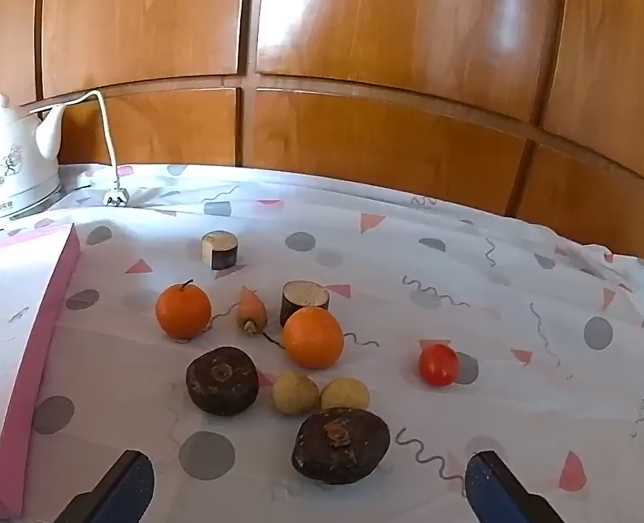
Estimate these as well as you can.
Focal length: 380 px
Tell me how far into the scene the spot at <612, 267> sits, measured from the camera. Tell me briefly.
Somewhere near 0.420m.
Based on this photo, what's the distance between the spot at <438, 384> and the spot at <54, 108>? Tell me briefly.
roughly 0.583m
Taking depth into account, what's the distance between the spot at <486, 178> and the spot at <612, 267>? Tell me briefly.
Close to 0.220m.
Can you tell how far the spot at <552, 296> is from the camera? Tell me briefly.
It's about 0.362m away.
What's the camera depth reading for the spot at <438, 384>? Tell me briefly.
0.237m.
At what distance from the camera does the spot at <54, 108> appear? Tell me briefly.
About 0.415m.
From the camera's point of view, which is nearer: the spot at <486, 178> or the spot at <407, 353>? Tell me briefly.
The spot at <407, 353>, by the look of it.
